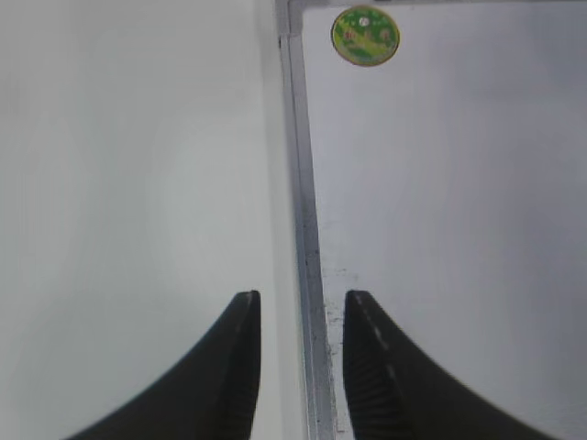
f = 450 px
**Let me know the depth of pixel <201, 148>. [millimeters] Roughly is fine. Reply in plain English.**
The distance from the camera to pixel <201, 148> is 330 millimetres.

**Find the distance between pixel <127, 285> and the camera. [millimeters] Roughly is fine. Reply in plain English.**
As far as I can tell, pixel <127, 285> is 304 millimetres from the camera.

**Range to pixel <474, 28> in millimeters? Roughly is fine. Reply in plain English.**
The estimated depth of pixel <474, 28> from the camera is 361 millimetres.

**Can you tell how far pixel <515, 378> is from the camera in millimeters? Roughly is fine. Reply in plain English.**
The estimated depth of pixel <515, 378> from the camera is 301 millimetres.

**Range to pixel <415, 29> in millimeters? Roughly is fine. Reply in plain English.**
The range from the camera to pixel <415, 29> is 357 millimetres.

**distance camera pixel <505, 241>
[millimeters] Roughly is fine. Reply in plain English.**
Along the camera's viewing axis, pixel <505, 241> is 322 millimetres out.

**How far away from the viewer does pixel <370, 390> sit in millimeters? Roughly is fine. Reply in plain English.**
Looking through the camera, pixel <370, 390> is about 88 millimetres away.

